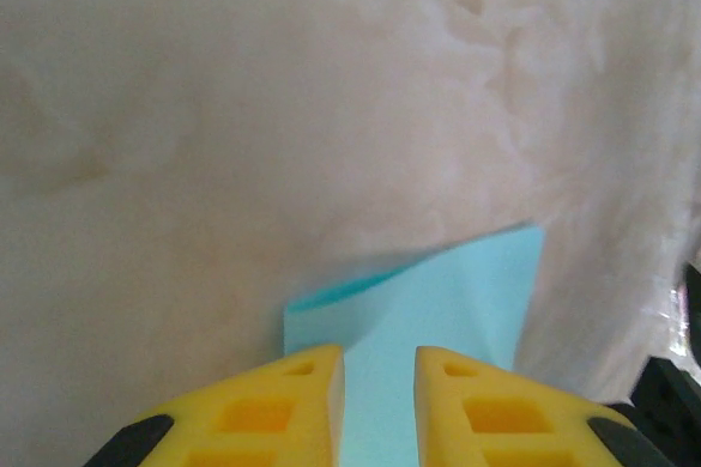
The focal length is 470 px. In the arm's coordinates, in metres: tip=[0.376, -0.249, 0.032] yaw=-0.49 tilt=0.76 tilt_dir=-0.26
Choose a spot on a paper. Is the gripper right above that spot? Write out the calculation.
Paper: at (459, 301)
Spot straight below the gripper: (331, 335)
Offset right in the image ≈ 0.045 m
Offset up in the image ≈ -0.008 m (measured parallel to the ground, though from here the point appears above the landing spot)
Image right, in the arm's axes = (cos(yaw), sin(yaw)) = (cos(-0.49), sin(-0.49)) = (0.882, -0.471)
Image up, in the arm's axes = (-sin(yaw), cos(yaw)) = (0.471, 0.882)
Move = offset right * image right + offset up * image up = 0.045 * (0.882, -0.471) + (-0.008) * (0.471, 0.882) = (0.036, -0.028) m
Target = tip + move = (0.376, -0.249) + (0.036, -0.028) = (0.412, -0.277) m
Distance to move = sqrt(0.036^2 + (-0.028)^2) = 0.046 m
Lined up (within 0.02 m)? 0.046 >= 0.02, so no
